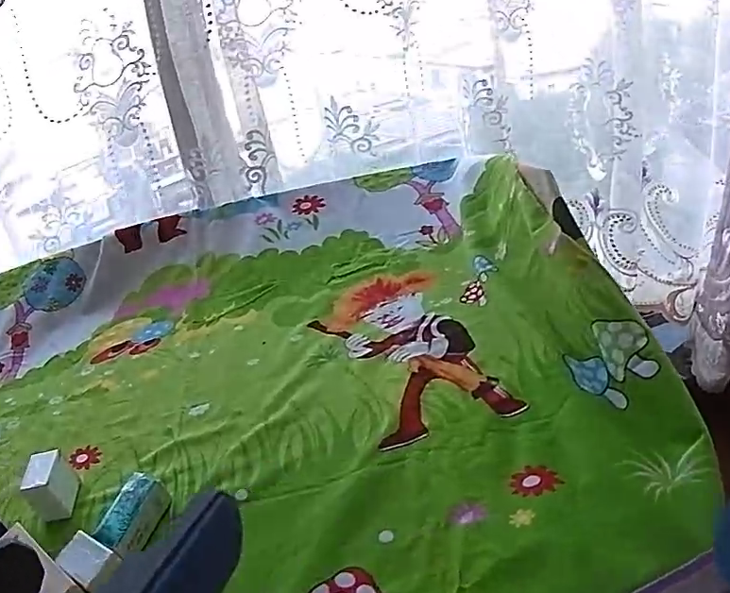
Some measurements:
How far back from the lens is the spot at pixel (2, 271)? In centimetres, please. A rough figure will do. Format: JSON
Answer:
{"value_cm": 77}
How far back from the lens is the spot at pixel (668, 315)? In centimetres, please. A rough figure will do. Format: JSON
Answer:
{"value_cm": 112}
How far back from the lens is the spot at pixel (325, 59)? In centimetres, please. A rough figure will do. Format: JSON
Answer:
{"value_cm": 76}
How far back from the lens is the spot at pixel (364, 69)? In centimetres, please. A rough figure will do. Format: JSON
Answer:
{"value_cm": 77}
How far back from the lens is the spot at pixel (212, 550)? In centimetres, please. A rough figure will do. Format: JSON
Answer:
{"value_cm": 10}
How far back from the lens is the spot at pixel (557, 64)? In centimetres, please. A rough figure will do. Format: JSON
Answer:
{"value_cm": 80}
